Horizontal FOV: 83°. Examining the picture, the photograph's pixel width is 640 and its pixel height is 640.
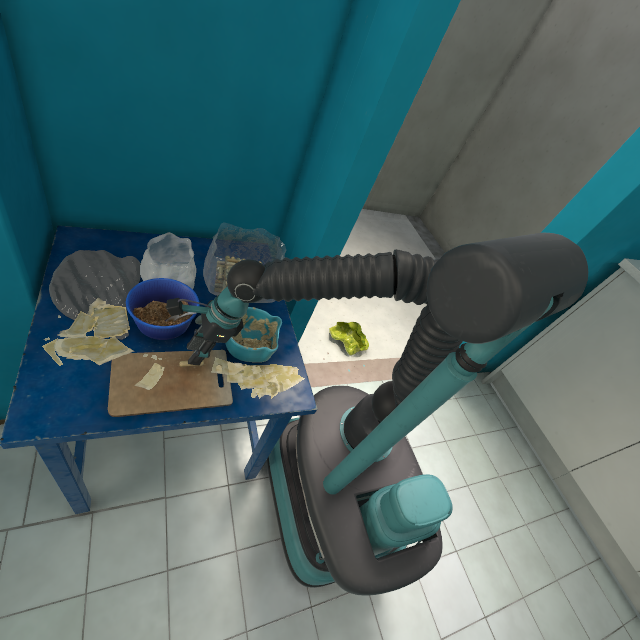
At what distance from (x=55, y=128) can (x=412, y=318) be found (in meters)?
1.85

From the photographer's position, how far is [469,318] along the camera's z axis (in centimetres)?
40.7

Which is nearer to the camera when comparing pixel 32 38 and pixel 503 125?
pixel 32 38

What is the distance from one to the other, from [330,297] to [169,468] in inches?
37.73

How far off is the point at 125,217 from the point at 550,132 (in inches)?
92.37

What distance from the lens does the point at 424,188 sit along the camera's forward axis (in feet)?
9.54

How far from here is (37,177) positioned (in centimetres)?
84.8

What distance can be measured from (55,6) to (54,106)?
18.4cm

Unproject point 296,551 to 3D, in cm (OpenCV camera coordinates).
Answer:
(-7.0, 68.9, 106.2)

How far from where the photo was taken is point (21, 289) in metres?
0.79

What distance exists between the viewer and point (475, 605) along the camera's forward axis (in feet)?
4.10

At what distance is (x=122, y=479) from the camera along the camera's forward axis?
1.15 meters

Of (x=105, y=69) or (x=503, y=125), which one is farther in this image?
(x=503, y=125)

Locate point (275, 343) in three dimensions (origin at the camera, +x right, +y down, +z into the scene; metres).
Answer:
(-0.107, 0.057, 0.862)

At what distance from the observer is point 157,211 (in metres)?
1.02

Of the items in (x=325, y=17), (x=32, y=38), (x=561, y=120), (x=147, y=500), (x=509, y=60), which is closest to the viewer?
(x=32, y=38)

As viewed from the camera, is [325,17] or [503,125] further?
[503,125]

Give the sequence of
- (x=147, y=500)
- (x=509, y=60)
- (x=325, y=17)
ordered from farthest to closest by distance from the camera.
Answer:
(x=509, y=60) > (x=147, y=500) > (x=325, y=17)

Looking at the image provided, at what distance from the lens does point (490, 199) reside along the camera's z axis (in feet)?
8.13

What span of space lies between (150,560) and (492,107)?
3.09 metres

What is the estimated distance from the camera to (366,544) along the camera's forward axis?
87.6 centimetres

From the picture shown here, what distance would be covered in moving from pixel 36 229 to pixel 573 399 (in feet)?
6.57

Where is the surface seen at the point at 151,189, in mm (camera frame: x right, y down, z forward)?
(-458, -355, 971)
